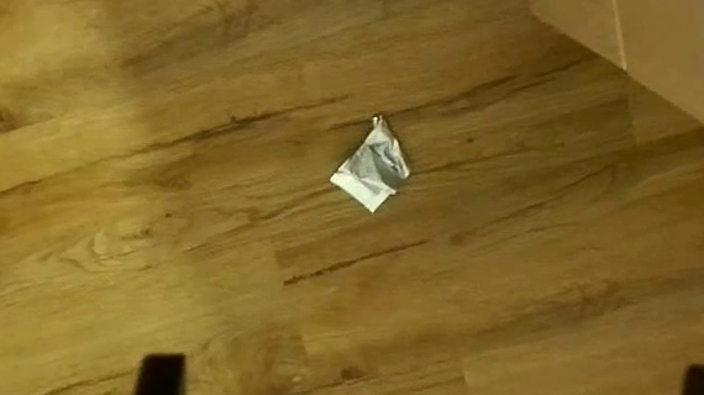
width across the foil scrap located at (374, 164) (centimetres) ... 6.4
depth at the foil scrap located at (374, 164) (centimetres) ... 96.9
